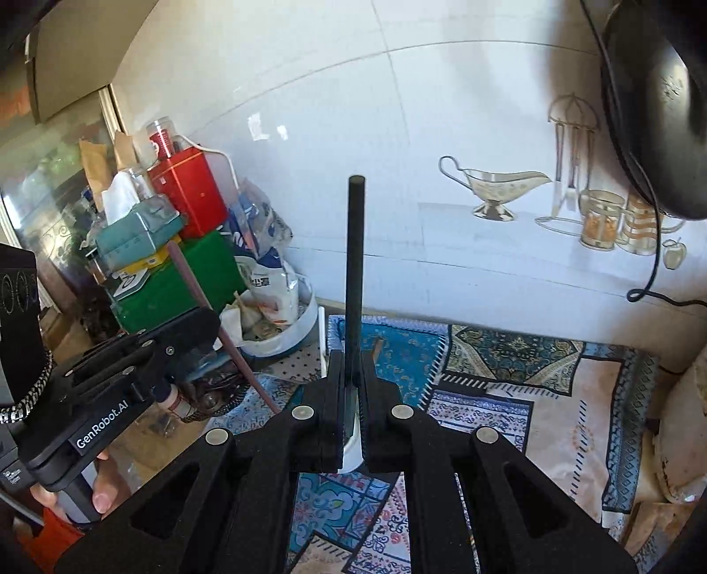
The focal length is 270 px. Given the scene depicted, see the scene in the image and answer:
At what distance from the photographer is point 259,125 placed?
0.362 meters

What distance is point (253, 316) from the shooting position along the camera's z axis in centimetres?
53.4

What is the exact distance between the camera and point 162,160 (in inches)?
17.23

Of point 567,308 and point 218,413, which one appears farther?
point 218,413

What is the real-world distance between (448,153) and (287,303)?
1.083ft

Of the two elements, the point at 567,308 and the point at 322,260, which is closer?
the point at 567,308

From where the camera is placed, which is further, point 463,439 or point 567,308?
point 567,308

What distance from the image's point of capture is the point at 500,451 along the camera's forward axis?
56mm

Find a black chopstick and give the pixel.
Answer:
(354, 264)

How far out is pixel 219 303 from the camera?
1.811 feet

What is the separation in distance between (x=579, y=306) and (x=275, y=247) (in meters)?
0.459

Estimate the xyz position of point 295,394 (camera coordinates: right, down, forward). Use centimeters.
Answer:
(-9.2, 18.9, 46.7)

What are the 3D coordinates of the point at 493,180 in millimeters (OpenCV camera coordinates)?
(169, -127, 259)

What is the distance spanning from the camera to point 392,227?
14.97 inches

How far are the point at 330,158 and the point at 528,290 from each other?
1.098 ft

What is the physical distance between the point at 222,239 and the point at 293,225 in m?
0.175

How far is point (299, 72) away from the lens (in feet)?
0.889

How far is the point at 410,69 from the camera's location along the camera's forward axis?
0.708 feet

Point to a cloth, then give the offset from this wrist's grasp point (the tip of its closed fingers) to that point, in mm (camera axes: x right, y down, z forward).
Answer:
(507, 397), offset (254, 131, 222)
